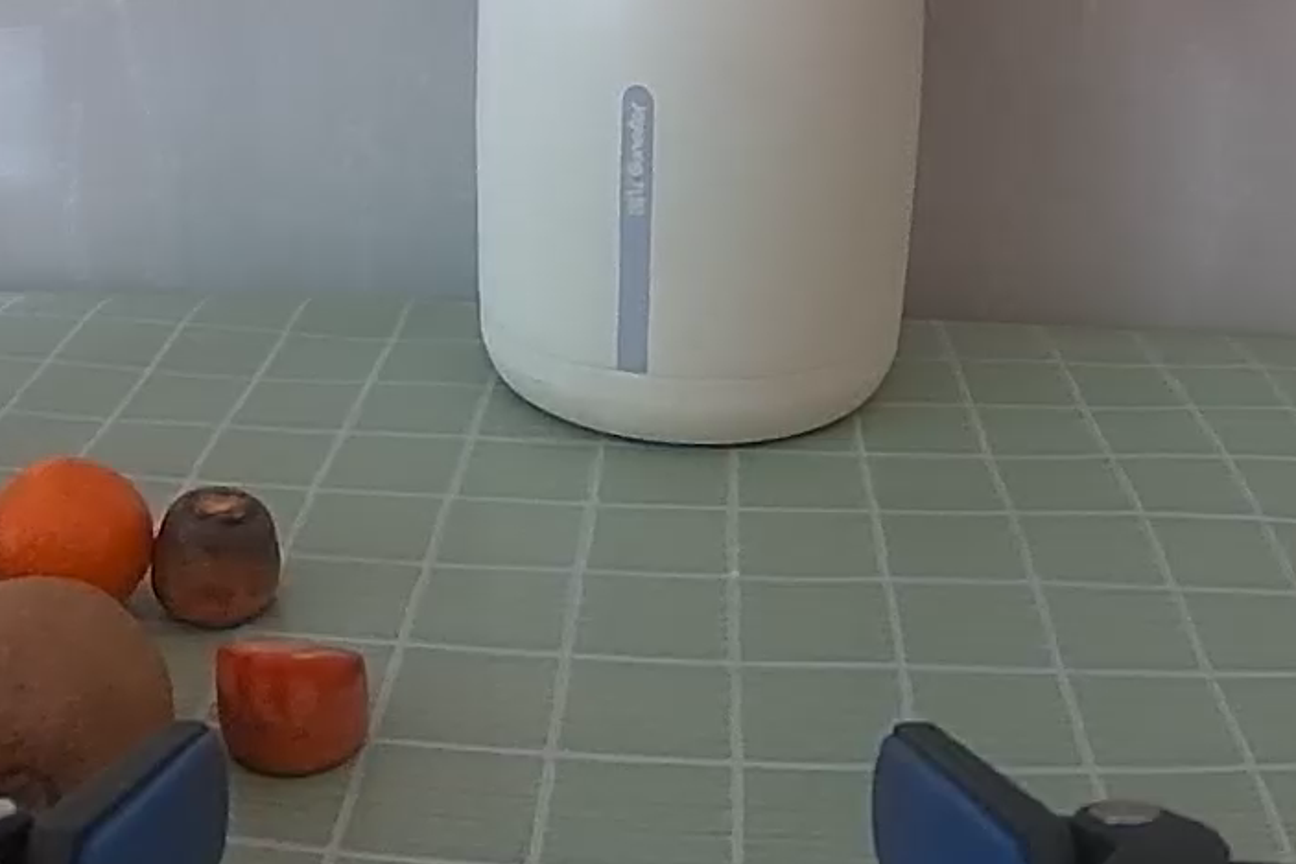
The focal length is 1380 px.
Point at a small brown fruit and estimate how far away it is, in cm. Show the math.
Pixel: (220, 538)
Edge pixels: (153, 558), (279, 558)
Apparent span = 279 - 153 = 126 px
Real span ≈ 2.8 cm
Depth = focal length × real span / apparent span = 1380 × 2.8 / 126 = 30.7 cm
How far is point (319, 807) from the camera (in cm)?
25.0
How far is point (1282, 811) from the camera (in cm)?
23.9
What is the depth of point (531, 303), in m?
0.380
